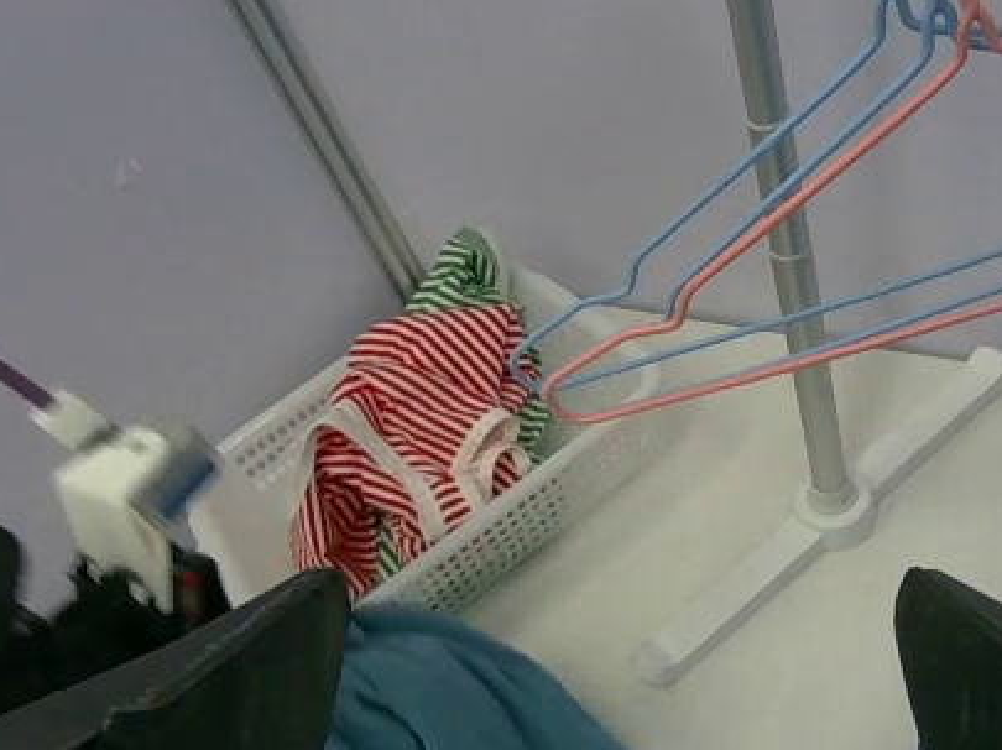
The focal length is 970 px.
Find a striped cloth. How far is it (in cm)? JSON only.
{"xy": [426, 429], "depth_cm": 74.4}
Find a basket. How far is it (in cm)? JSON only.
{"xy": [243, 516], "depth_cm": 80.3}
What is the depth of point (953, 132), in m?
0.636
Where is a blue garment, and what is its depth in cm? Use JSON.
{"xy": [453, 719], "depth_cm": 51.0}
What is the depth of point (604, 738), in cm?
60.7
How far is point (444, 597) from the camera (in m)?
0.722
